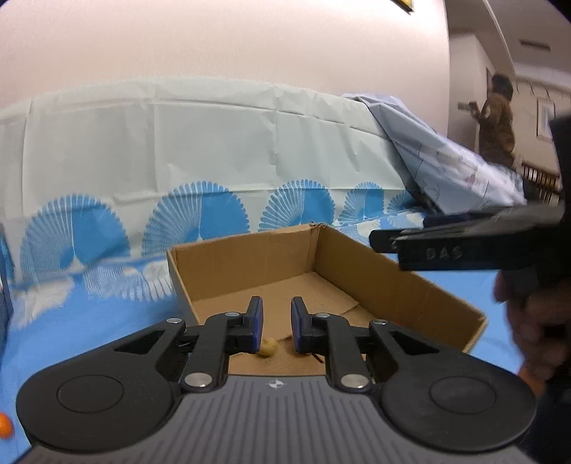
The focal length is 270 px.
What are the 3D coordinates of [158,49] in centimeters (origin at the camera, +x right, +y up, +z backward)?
(-33.9, 53.5, -55.0)

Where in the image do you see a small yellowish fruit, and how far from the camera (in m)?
(268,347), 0.328 m

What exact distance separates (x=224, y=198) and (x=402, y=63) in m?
1.312

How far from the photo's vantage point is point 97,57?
45.9 centimetres

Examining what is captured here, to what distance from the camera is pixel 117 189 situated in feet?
1.578

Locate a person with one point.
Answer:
[496,118]

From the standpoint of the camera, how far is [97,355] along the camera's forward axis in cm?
6.0

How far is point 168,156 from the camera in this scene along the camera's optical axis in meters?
0.535

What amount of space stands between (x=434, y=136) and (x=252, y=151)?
2.338 ft

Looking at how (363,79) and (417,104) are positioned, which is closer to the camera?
(363,79)

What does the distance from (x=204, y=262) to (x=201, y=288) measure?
0.047 meters

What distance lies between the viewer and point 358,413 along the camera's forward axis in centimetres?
4.8

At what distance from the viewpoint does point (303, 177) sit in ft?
2.469

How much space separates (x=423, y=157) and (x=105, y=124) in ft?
3.519

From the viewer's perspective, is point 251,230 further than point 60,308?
Yes

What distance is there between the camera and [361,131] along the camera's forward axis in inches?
34.17

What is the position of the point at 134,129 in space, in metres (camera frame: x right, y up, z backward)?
(-0.311, 0.236, -0.478)

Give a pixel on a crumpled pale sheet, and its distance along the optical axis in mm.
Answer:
(445,160), 856 mm

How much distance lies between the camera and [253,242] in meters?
0.431

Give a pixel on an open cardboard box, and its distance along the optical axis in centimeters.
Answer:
(392,285), 37.2 centimeters

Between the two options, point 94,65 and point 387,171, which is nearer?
point 94,65
